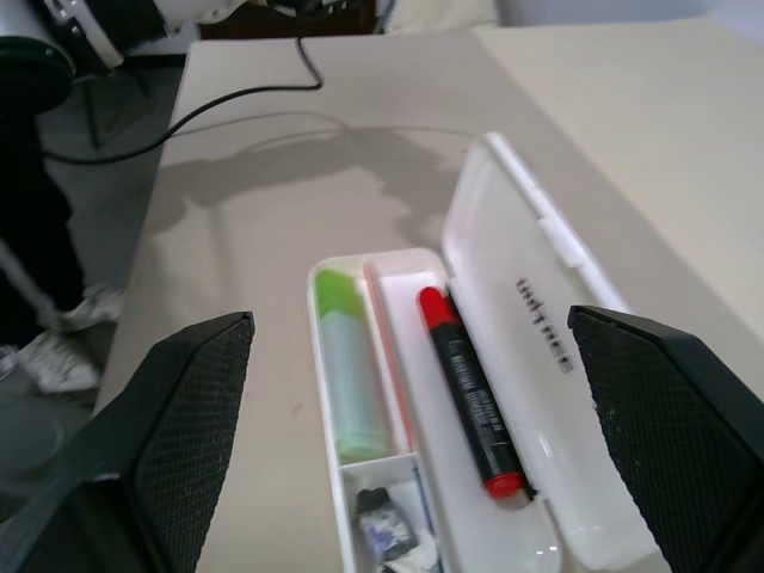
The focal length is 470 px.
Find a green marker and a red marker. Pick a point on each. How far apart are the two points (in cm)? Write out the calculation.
Green marker: at (347, 371), depth ≈ 25.4 cm
Red marker: at (468, 395), depth ≈ 24.4 cm
Gap across the image ≈ 6.4 cm
Depth gap = 25.4 - 24.4 = 1.0 cm
Total distance = sqrt(gap across the image^2 + depth gap^2) = sqrt(6.4^2 + 1.0^2) = 6.5 cm
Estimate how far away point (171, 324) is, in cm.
29.1
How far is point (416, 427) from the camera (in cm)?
24.9
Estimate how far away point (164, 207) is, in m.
0.370
